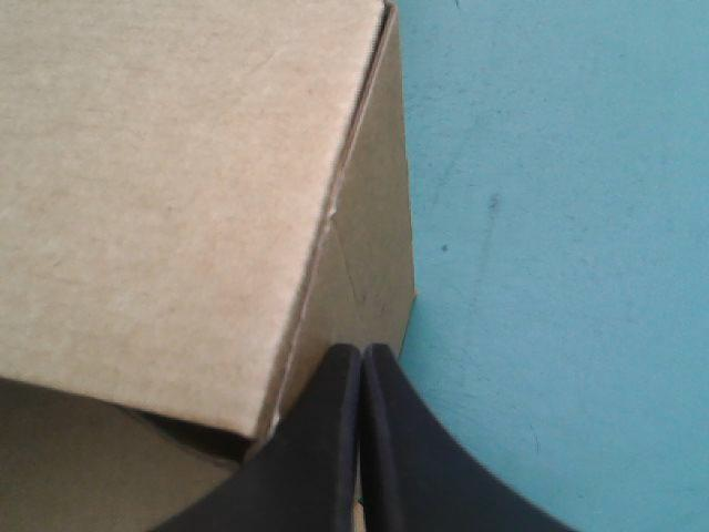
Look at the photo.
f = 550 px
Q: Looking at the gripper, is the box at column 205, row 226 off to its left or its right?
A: Left!
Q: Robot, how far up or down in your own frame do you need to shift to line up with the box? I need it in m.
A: I'd say 0.041m up.
